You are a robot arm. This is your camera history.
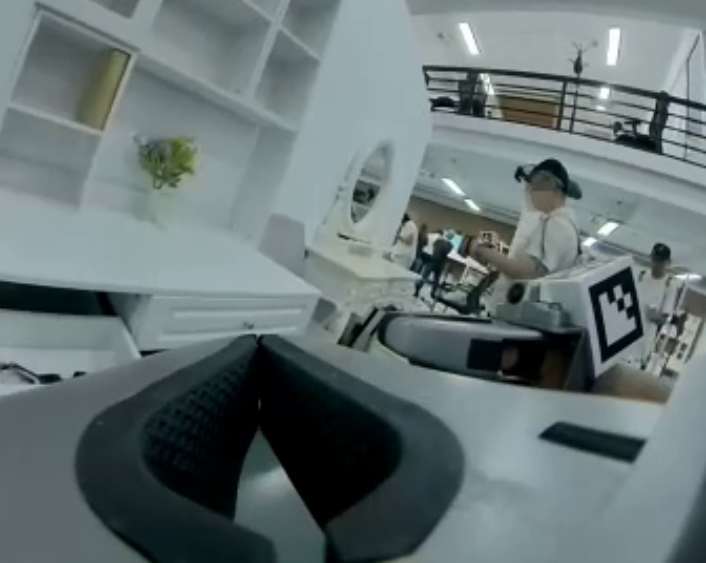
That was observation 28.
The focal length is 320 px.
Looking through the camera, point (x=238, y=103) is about 0.92 meters away.
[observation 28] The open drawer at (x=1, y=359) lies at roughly 0.39 meters from the camera.
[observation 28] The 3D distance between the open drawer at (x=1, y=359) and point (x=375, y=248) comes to 2.28 meters.
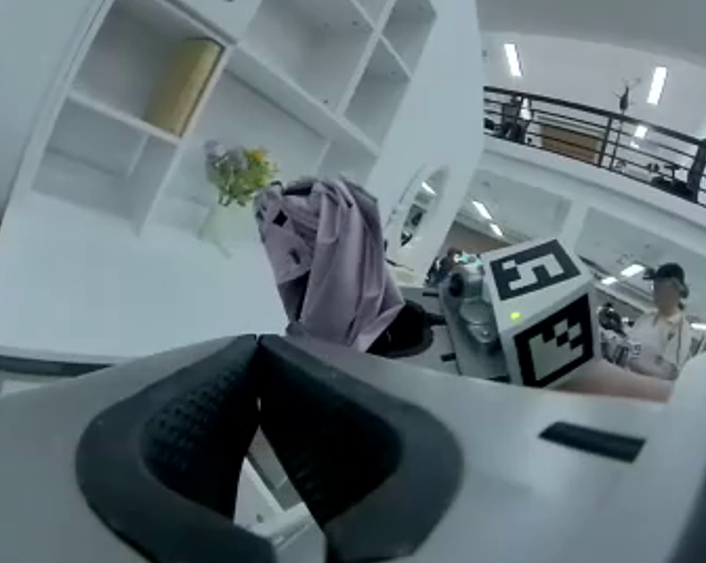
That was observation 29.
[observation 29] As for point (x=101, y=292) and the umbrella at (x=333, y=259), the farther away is point (x=101, y=292).
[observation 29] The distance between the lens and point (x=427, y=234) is 2.49 meters.
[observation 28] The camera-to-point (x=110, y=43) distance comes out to 0.48 meters.
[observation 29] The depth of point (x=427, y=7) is 0.98 meters.
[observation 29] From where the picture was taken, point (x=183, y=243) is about 0.77 meters away.
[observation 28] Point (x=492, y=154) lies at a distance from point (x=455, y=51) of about 2.35 meters.
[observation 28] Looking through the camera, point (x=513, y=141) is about 4.50 meters away.
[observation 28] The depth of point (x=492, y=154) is 4.66 meters.
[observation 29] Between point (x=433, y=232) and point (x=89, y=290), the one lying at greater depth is point (x=433, y=232).
